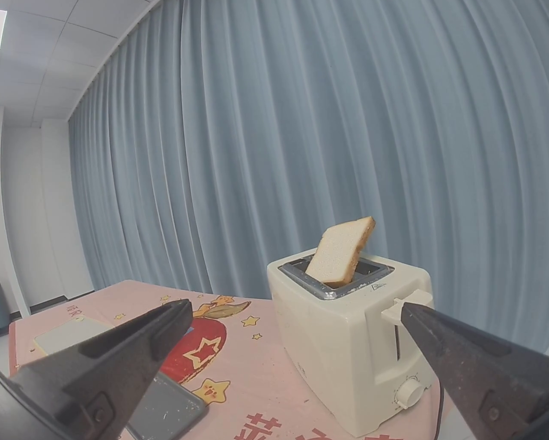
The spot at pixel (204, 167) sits 125 centimetres from the camera.
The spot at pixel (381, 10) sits 61 centimetres from the camera.
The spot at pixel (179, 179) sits 135 centimetres from the camera.
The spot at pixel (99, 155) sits 209 centimetres from the camera.
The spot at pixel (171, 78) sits 127 centimetres from the camera.
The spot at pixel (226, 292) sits 133 centimetres from the camera.
